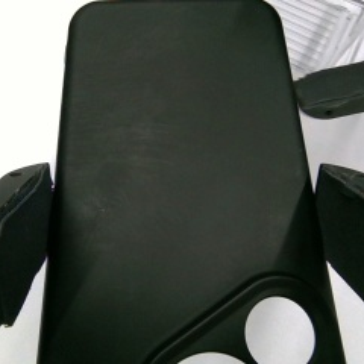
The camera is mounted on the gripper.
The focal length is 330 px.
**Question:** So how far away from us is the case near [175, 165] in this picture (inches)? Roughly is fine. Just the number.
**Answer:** 3

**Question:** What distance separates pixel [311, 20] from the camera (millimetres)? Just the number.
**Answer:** 314

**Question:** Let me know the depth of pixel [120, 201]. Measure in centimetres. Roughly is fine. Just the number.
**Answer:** 8

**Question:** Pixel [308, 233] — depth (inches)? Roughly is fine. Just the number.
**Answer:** 3

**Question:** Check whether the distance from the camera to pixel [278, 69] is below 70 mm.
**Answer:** No.

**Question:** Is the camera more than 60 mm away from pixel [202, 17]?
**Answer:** Yes.

